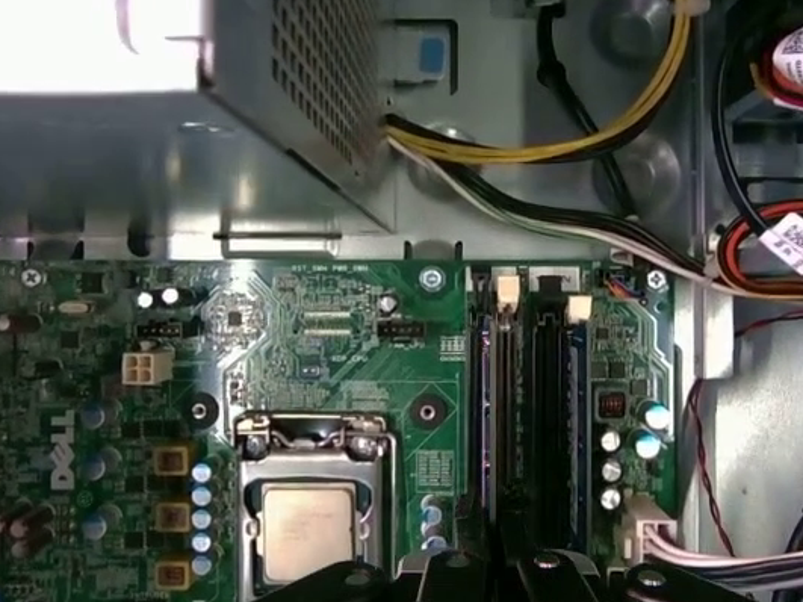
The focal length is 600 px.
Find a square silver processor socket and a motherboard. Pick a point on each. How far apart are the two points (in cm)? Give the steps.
Square silver processor socket: at (309, 533), depth: about 18.9 cm
Motherboard: at (204, 431), depth: about 19.5 cm
Gap across the image: about 4.7 cm
Depth gap = 19.5 - 18.9 = 0.6 cm
Straight-line distance = sqrt(gap across the image^2 + depth gap^2) = sqrt(4.7^2 + 0.6^2) = 4.7 cm
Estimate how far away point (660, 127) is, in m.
0.204
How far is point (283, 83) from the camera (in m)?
0.079
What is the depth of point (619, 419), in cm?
18.8
